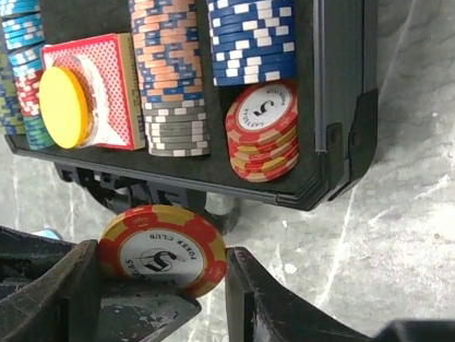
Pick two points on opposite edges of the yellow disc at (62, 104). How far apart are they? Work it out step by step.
Real size ≈ 4.9 cm
Edge pixels: (57, 67), (70, 148)
Size in pixels = sqrt((70 - 57)^2 + (148 - 67)^2) = 82 px
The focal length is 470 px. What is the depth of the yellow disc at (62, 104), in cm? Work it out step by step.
Distance from the camera = focal length * real size / size in pixels = 470 * 4.9 / 82 = 28.1 cm
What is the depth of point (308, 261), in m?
0.28
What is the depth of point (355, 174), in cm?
20.5
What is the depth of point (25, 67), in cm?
33.6
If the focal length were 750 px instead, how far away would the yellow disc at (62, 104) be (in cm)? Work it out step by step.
Distance from the camera = focal length * real size / size in pixels = 750 * 4.9 / 82 = 44.8 cm
